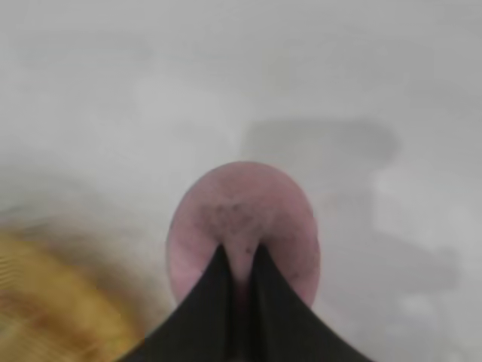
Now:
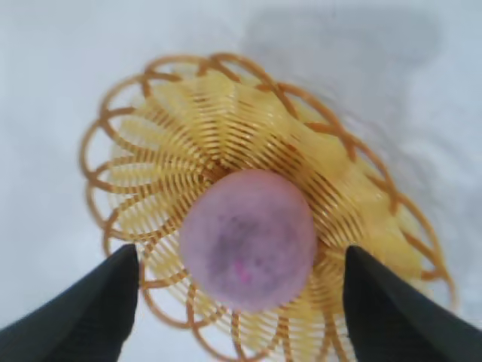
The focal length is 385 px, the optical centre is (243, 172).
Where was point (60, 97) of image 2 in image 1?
out of view
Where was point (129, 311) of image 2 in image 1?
on the gripper
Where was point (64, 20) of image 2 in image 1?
out of view
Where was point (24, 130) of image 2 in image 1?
out of view
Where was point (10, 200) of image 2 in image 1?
out of view
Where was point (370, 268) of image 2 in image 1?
on the gripper
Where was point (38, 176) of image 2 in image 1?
out of view
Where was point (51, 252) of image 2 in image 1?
out of view
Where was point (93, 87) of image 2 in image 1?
out of view
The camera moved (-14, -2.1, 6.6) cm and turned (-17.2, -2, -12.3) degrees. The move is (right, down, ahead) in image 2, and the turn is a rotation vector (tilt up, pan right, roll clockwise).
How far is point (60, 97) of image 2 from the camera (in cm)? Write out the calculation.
In image 1: out of view, so can't triangulate
Estimated depth ≈ 22.1 cm
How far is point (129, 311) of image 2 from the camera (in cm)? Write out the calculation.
In image 1: it moves with the camera, so can't triangulate
Estimated depth ≈ 11.1 cm
